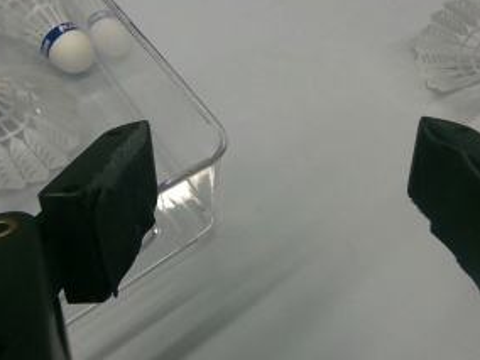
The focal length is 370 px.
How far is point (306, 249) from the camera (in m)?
0.194
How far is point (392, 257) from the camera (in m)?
0.197
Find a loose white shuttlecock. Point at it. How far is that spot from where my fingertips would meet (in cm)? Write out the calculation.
Where the fingertips would meet: pixel (275, 141), depth ≈ 10.8 cm
Loose white shuttlecock: pixel (469, 43), depth ≈ 27.5 cm
Forward = object depth − fingertip depth = 27.5 − 10.8 = 16.7 cm
Right of the fingertips ≈ 15.4 cm
Down from the fingertips ≈ -8.2 cm
Straight-line distance = √(forward² + right² + down²) = √(16.7² + 15.4² + (-8.2)²) = 24.2 cm
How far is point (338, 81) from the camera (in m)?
0.262
